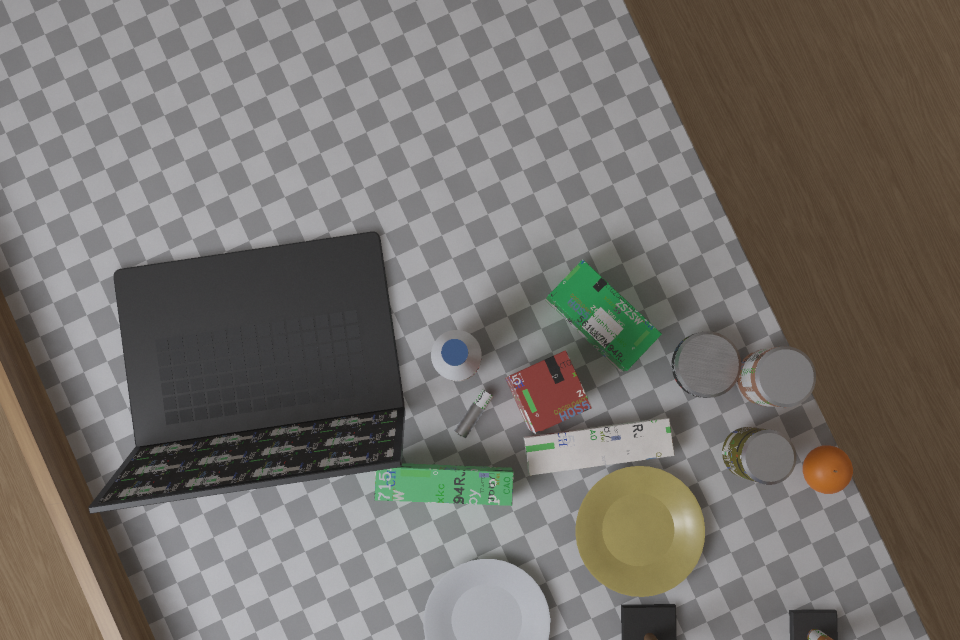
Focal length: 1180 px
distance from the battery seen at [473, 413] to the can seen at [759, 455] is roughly 0.36 m
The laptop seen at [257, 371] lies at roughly 1.53 m from the camera.
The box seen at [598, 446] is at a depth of 1.50 m.
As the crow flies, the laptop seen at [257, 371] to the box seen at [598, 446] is 0.45 m.
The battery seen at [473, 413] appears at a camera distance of 1.52 m.
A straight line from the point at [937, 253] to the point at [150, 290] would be 1.45 m long.
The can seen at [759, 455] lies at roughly 1.41 m from the camera.
